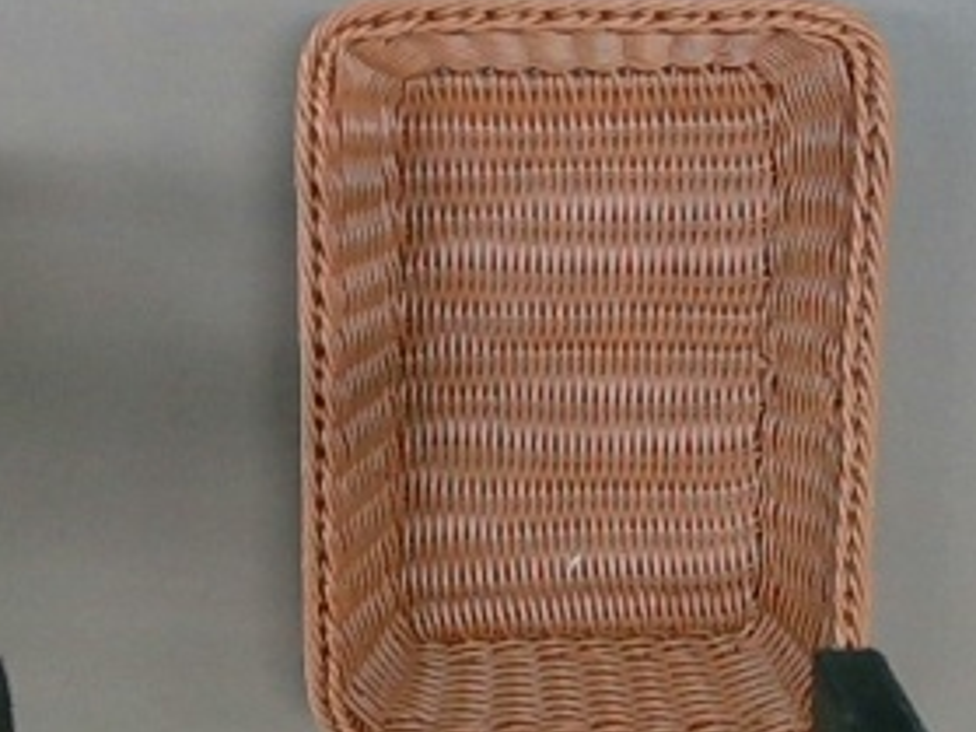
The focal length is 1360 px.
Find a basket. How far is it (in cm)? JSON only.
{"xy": [592, 215], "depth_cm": 61.3}
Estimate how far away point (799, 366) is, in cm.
59.7
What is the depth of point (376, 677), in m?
0.623
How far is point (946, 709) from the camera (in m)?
0.645
